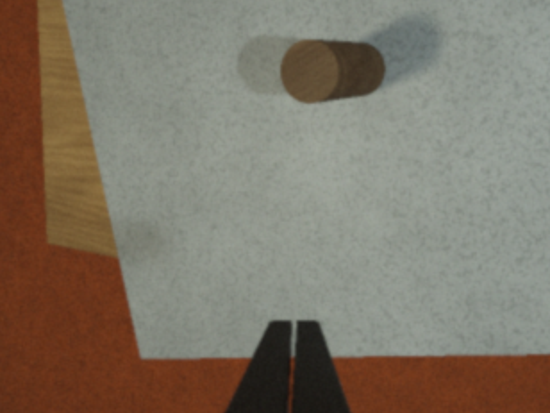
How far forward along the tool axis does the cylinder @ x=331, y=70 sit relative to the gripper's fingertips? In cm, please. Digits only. 22.0
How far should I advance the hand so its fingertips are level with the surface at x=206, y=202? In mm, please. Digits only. 329
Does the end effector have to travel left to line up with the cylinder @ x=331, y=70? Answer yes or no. no
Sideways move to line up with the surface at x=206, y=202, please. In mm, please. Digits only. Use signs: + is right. -83
